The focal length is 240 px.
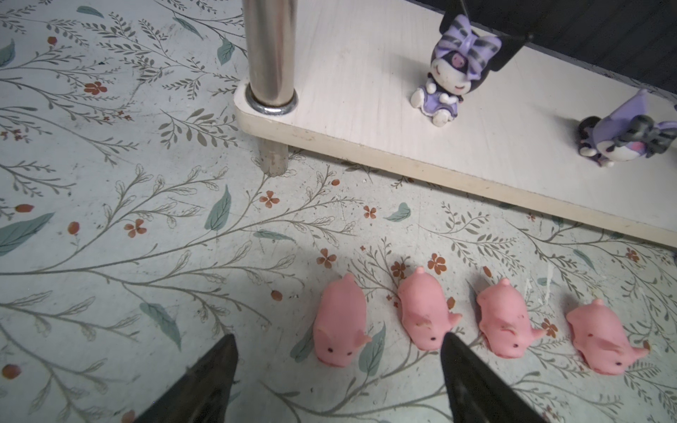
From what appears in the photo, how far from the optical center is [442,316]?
0.503ft

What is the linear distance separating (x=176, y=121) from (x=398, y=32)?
0.206 metres

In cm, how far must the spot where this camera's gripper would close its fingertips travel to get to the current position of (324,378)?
6.9

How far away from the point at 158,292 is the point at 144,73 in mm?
184

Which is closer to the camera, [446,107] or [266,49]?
[266,49]

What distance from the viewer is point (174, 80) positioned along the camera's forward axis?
21.5cm

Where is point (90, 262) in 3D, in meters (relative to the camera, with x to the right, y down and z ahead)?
(-0.150, 0.029, 0.143)

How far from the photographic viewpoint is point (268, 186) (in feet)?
0.632

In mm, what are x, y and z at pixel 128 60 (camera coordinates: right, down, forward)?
(-188, -126, 213)

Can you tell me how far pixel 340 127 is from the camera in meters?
0.148

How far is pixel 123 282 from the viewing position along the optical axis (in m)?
0.143

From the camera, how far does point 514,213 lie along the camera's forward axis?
0.243m

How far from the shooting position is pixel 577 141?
204 mm

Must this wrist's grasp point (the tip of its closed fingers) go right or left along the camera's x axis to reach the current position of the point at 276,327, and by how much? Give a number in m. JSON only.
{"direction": "left", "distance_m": 0.039}

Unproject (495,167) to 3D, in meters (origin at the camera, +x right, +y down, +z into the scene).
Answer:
(0.109, -0.029, 0.166)

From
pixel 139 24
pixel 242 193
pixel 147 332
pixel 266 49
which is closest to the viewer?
pixel 266 49

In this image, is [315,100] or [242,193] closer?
[315,100]

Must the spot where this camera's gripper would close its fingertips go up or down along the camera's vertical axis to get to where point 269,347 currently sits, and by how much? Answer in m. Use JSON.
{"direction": "down", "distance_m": 0.027}

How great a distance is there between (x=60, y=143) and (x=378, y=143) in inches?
8.80

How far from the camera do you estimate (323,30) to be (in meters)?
0.188

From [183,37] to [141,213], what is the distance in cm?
18.5

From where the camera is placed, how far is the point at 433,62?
14.9 centimetres

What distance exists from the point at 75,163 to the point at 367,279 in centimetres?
22.0

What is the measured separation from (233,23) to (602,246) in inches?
18.20

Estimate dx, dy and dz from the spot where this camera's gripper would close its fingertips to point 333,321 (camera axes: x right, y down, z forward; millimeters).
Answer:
(-3, 9, 43)

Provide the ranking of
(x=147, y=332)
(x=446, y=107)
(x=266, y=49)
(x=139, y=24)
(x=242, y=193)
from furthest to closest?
(x=139, y=24)
(x=242, y=193)
(x=446, y=107)
(x=147, y=332)
(x=266, y=49)

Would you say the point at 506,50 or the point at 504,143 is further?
the point at 504,143
